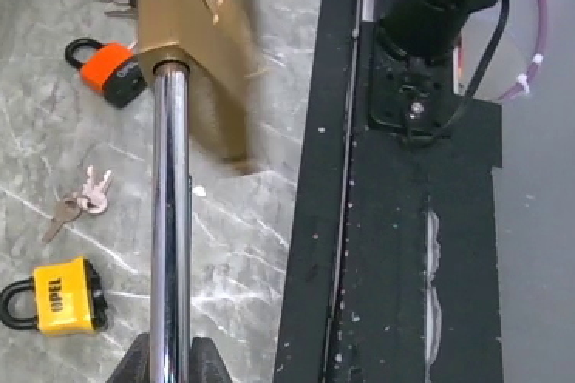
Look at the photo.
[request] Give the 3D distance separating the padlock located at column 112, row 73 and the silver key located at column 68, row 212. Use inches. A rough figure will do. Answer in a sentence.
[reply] As the crow flies, the padlock located at column 112, row 73 to the silver key located at column 68, row 212 is 5 in.
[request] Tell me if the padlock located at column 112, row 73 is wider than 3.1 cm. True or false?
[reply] true
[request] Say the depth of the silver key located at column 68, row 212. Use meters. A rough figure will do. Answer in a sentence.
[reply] Along the camera's viewing axis, the silver key located at column 68, row 212 is 0.44 m out.
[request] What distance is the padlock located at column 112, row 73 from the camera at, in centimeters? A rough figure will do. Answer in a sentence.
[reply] The camera sees the padlock located at column 112, row 73 at a depth of 46 cm.
